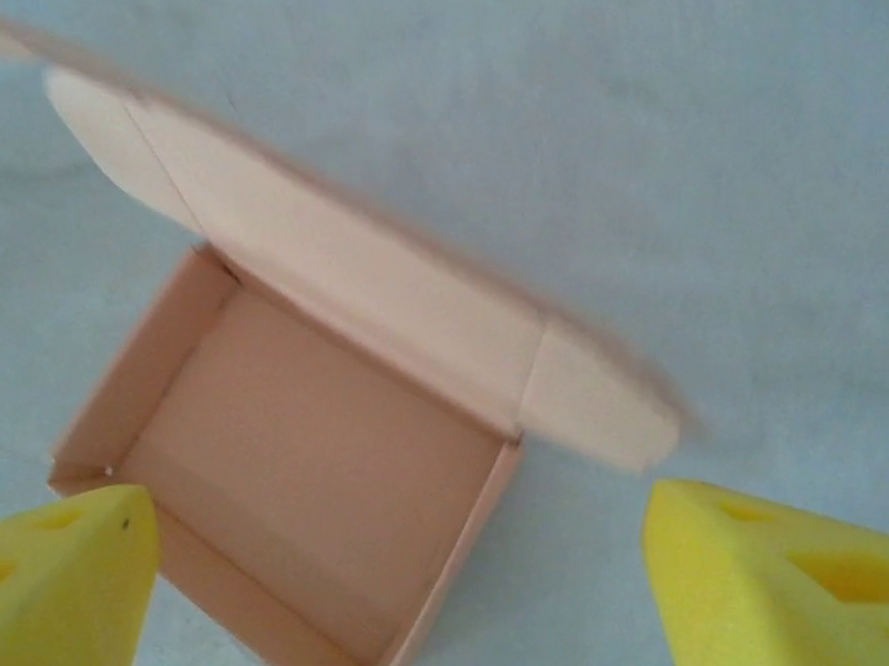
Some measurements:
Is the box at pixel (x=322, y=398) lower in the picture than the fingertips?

No.

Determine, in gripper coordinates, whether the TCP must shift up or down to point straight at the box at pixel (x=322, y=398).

Down.

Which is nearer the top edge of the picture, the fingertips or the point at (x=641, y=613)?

The fingertips.

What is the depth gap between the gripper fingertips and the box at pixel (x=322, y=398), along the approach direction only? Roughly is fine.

Approximately 16 cm.

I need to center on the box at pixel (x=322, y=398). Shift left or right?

Left.

